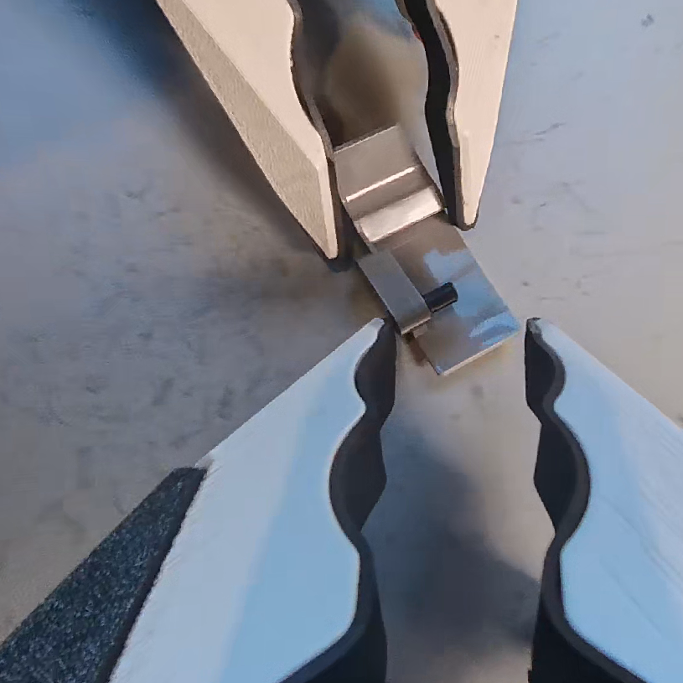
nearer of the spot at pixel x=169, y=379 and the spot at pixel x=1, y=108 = the spot at pixel x=169, y=379
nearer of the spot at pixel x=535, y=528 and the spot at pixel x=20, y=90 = the spot at pixel x=535, y=528
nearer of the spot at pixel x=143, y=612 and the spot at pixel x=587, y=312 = the spot at pixel x=143, y=612
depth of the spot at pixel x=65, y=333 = 6.4 inches
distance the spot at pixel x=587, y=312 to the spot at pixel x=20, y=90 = 5.9 inches
